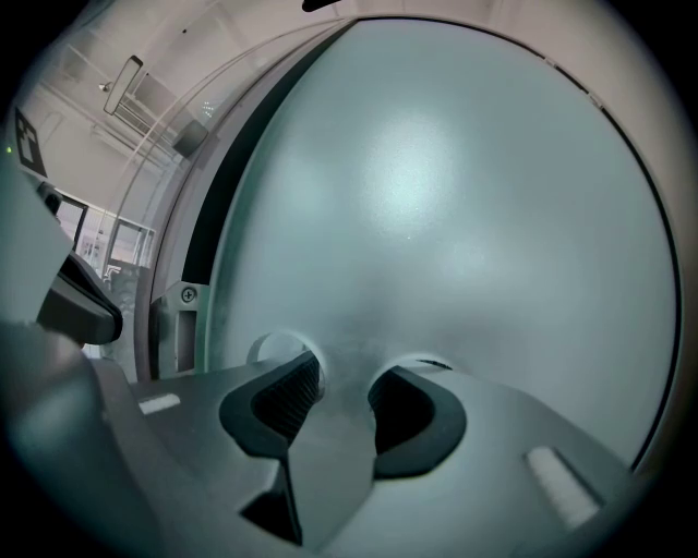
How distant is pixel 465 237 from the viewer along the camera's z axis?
8.9 cm

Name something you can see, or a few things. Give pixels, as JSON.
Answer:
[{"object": "frosted glass door", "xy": [459, 197]}]
